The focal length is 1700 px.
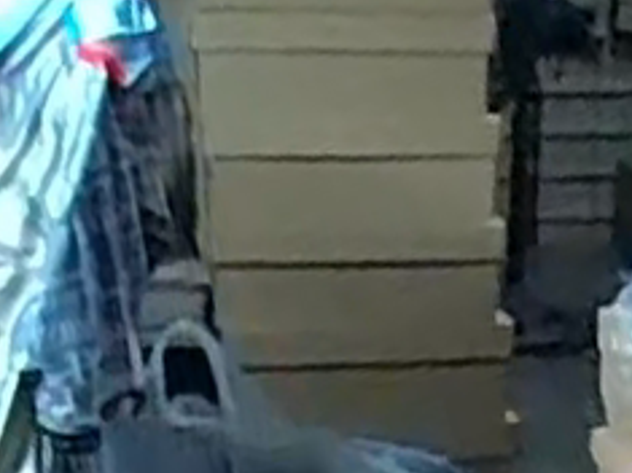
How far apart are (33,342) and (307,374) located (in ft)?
2.500

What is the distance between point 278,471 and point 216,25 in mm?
488

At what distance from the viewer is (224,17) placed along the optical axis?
1.851m

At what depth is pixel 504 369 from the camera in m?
1.951

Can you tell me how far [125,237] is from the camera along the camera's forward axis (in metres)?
1.232

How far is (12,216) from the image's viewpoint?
1.287m

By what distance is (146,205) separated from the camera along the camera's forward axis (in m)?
1.263

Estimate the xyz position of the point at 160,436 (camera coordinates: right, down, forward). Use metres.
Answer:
(-0.162, 0.208, 1.776)

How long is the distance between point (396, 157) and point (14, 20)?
718 mm

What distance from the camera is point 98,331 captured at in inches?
46.05

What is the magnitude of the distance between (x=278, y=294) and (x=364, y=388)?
0.145m

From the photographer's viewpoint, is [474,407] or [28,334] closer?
[28,334]

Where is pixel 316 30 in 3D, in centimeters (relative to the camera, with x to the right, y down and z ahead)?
(0.0, -22.8, 188.7)

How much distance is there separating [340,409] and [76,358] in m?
0.776

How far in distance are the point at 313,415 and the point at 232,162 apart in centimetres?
29.2

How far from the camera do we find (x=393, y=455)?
5.793 feet

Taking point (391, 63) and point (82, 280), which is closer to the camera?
point (82, 280)

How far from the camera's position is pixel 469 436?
77.71 inches

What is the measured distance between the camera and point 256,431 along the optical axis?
1.843 metres

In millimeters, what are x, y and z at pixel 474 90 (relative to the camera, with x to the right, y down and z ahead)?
(183, -169, 1964)

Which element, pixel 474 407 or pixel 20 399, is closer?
pixel 20 399
